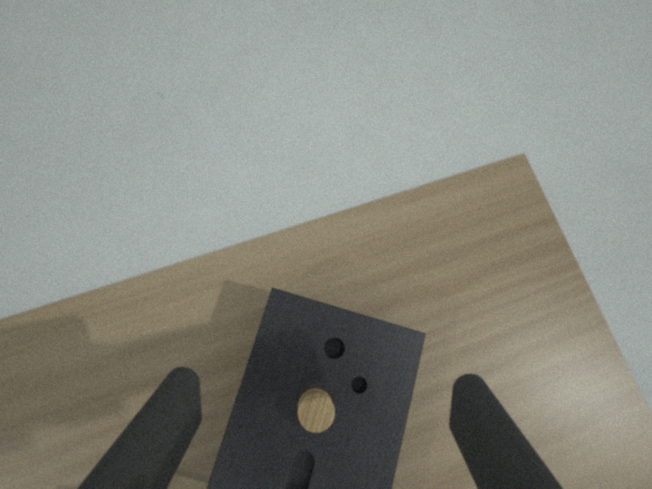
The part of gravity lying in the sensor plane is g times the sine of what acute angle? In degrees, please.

13

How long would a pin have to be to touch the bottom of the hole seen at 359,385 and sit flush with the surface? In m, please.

0.011

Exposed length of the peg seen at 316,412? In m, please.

0.011

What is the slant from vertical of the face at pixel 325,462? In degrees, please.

90

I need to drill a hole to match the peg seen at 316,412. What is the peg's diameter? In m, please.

0.015

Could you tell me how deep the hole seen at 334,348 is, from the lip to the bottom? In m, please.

0.017

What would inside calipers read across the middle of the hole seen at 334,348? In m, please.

0.010

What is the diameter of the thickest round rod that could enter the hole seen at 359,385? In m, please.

0.008

